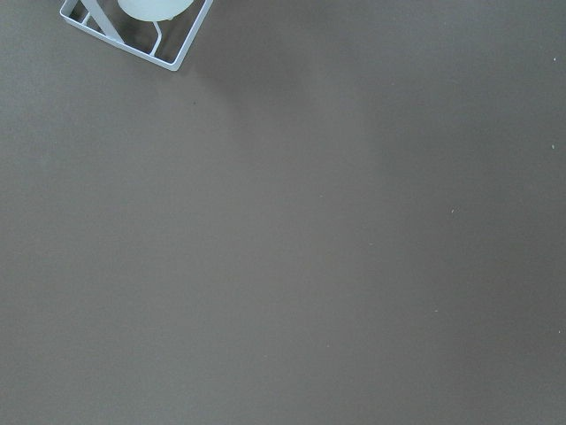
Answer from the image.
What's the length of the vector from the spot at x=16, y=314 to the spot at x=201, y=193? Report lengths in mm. 213 mm
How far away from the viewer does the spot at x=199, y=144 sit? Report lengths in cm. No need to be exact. 42 cm
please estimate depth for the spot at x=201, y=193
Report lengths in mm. 415 mm
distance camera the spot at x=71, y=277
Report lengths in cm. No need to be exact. 40 cm
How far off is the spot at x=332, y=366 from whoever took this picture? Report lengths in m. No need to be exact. 0.40 m
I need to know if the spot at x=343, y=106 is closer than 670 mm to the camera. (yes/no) yes
